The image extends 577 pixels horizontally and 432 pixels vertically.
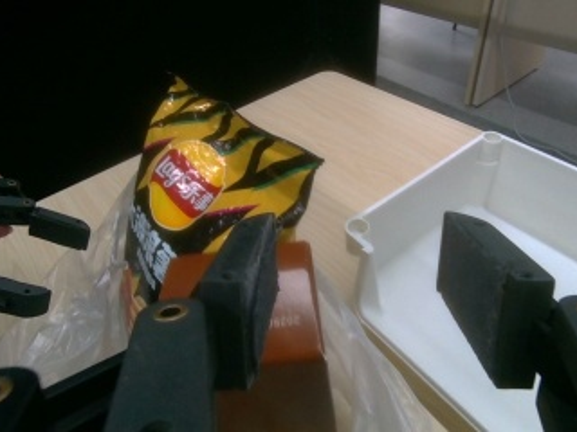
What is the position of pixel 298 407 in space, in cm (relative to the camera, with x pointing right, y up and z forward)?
(0.4, -6.5, 13.3)

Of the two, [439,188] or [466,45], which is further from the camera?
[466,45]

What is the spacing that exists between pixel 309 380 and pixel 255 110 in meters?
0.534

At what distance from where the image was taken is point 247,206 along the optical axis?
215mm

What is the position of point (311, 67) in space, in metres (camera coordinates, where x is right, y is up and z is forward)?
(0.094, 0.605, 1.591)

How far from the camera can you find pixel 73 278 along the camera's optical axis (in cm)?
37.3

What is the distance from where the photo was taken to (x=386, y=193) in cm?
43.4

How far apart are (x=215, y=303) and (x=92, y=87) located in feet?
4.210

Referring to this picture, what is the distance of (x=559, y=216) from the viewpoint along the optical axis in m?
0.330

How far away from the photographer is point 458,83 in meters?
1.900

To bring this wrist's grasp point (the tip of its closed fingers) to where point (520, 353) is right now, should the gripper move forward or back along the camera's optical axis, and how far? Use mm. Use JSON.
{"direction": "back", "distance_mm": 41}

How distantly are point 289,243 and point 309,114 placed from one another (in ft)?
1.525

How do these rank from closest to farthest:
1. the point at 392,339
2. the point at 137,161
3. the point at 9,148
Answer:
the point at 392,339, the point at 137,161, the point at 9,148

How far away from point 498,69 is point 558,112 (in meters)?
0.325

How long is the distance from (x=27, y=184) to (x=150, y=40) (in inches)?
21.88

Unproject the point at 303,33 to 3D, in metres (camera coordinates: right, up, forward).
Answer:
(0.061, 0.703, 1.502)

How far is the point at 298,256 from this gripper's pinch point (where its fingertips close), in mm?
32

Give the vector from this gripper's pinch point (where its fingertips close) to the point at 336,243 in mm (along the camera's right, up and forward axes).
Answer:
(29, -21, 279)

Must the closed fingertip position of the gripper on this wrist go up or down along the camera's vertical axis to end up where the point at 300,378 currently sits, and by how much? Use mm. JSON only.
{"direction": "down", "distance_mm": 43}

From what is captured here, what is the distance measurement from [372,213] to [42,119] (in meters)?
1.145

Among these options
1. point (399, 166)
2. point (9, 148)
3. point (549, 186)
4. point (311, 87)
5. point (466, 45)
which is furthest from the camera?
point (466, 45)

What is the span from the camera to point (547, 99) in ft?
5.578

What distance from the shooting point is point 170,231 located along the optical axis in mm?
241

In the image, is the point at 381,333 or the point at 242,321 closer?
the point at 242,321

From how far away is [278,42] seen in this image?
57.42 inches

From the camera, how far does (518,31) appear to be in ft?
4.693
